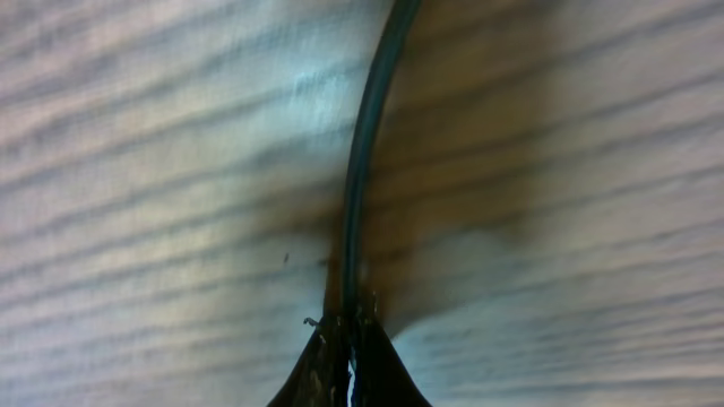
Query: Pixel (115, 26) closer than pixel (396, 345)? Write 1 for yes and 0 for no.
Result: 1
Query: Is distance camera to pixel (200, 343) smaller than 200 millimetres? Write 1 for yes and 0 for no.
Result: 1
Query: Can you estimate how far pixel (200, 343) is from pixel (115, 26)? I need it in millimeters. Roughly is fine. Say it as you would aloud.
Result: Eighty-one millimetres.
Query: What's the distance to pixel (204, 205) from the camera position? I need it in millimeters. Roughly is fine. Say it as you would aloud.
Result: Eighty-five millimetres.
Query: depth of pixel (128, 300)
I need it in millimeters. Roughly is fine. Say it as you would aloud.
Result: Ninety-nine millimetres.
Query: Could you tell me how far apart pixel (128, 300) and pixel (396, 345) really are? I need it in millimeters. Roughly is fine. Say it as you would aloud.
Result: Seventy-three millimetres.
